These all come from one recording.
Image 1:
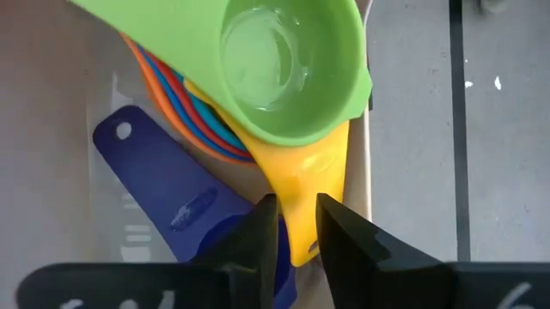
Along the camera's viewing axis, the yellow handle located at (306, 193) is 11 centimetres out.
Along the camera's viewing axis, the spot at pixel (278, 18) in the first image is 11 centimetres out.
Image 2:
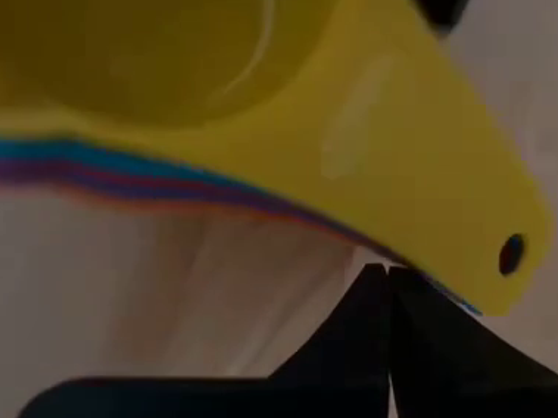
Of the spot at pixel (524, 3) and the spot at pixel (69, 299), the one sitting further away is the spot at pixel (524, 3).
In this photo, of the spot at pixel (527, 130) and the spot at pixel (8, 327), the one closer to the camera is the spot at pixel (8, 327).
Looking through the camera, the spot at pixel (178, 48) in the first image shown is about 8 centimetres away.
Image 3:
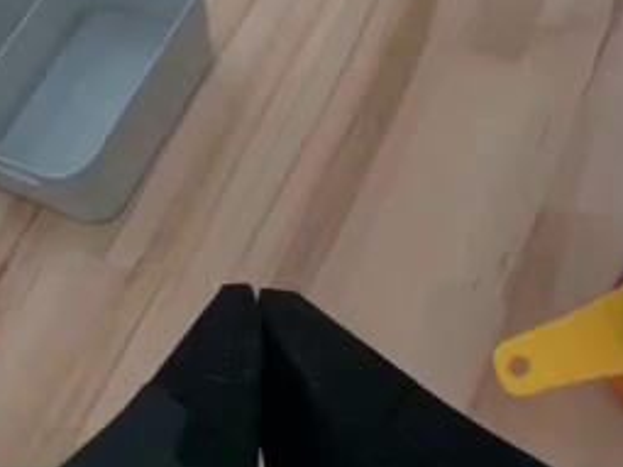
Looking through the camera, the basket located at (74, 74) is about 61 centimetres away.
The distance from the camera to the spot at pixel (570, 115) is 56 centimetres.
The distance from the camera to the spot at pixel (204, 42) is 58 centimetres.
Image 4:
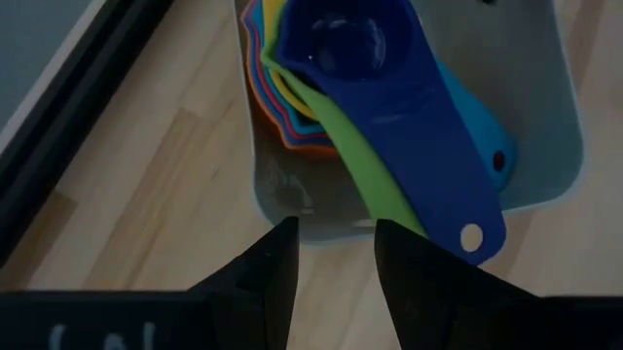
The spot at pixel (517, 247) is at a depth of 21 centimetres.
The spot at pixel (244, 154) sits 20 centimetres from the camera.
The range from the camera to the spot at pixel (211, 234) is 19 centimetres.
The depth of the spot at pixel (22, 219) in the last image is 17 centimetres.
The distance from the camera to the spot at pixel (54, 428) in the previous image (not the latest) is 49 centimetres.
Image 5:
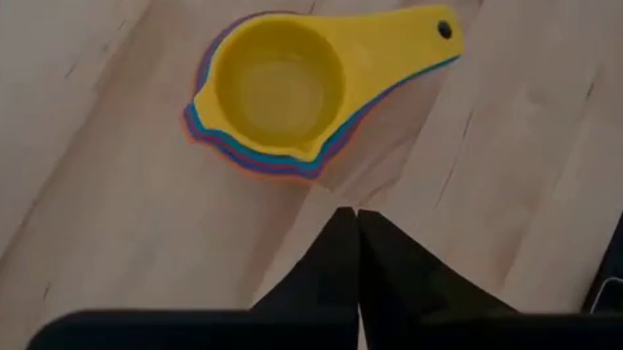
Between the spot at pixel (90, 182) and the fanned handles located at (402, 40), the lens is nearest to the fanned handles located at (402, 40).
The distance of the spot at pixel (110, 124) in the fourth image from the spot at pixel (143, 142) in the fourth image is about 2 centimetres.
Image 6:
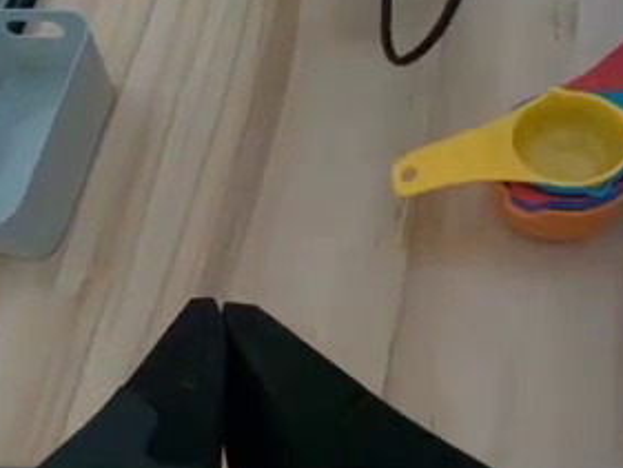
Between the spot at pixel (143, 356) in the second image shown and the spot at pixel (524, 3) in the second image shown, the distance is 17 centimetres.
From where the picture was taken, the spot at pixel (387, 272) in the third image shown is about 52 centimetres away.
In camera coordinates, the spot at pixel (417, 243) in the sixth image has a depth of 51 centimetres.
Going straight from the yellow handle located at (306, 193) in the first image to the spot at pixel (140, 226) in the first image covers 11 centimetres.
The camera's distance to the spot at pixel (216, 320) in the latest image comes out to 10 centimetres.
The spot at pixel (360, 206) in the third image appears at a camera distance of 54 centimetres.
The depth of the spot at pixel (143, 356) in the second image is 14 centimetres.
